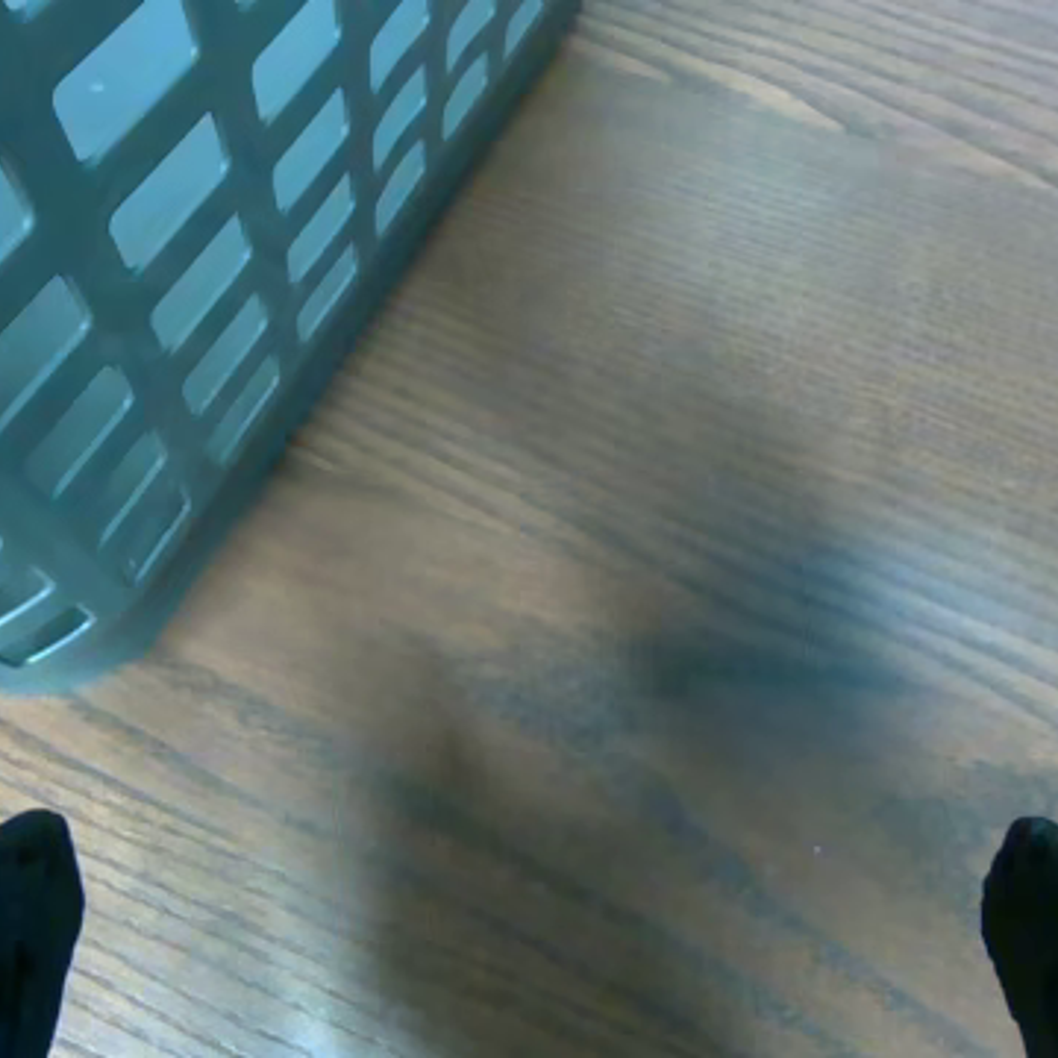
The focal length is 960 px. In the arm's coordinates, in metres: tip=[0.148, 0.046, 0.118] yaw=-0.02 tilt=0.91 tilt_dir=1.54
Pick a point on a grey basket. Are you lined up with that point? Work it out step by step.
Grey basket: pixel (13, 151)
Where the gripper would land if it went straight down: (507, 940)
Offset right in the image ≈ -0.062 m
Offset up in the image ≈ 0.078 m
Image right, in the arm's axes = (cos(yaw), sin(yaw)) = (cos(-0.02), sin(-0.02)) = (1.000, -0.020)
Image up, in the arm's axes = (-sin(yaw), cos(yaw)) = (0.020, 1.000)
Move = offset right × image right + offset up × image up = -0.062 × (1.000, -0.020) + 0.078 × (0.020, 1.000) = (-0.060, 0.079) m
Goal = tip + move = (0.148, 0.046) + (-0.060, 0.079) = (0.088, 0.125) m
Distance to move = √((-0.060)² + 0.079²) = 0.099 m
Lined up (within 0.02 m)? 0.099 ≥ 0.02, so no
